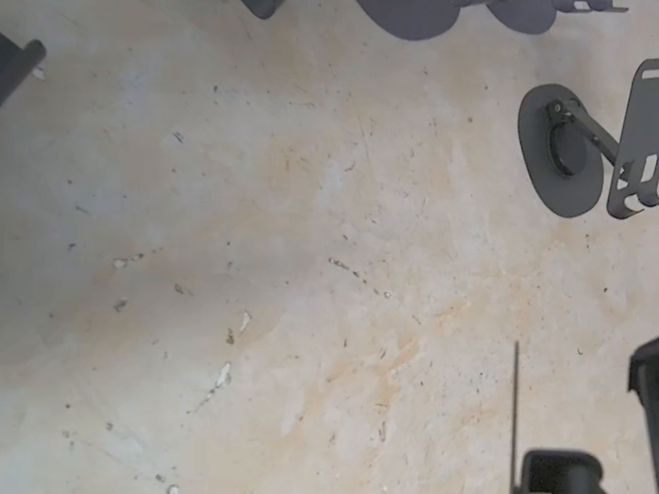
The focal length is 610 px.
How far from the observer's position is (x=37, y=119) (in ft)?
0.787

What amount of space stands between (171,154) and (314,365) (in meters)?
0.096

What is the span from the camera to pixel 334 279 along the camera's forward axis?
11.12 inches

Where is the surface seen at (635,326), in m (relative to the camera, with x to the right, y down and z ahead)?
(0.216, 0.053, 0.393)

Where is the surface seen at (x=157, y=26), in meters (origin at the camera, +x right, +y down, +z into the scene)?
(-0.061, -0.077, 0.265)

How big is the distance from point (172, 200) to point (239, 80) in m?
0.057

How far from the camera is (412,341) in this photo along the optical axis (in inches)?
11.71

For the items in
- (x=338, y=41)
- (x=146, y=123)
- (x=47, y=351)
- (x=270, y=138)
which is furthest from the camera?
(x=338, y=41)

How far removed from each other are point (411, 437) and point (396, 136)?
140 millimetres

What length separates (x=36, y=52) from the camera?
0.716 ft

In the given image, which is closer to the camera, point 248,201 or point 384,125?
point 248,201

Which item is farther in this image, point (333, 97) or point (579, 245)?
point (579, 245)

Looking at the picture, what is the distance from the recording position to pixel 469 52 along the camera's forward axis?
0.351 meters

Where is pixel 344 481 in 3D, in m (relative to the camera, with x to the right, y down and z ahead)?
(0.008, 0.097, 0.268)

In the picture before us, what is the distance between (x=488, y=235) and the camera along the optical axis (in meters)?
0.335

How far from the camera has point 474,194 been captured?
0.333 m

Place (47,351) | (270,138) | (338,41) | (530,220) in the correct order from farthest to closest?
(530,220), (338,41), (270,138), (47,351)

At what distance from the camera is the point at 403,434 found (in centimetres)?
28.7

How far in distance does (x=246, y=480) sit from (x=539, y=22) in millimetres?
310

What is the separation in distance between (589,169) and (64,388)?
31.9 cm

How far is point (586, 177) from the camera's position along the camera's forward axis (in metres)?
0.387

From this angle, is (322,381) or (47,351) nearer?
(47,351)

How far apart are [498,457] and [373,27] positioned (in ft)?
0.714
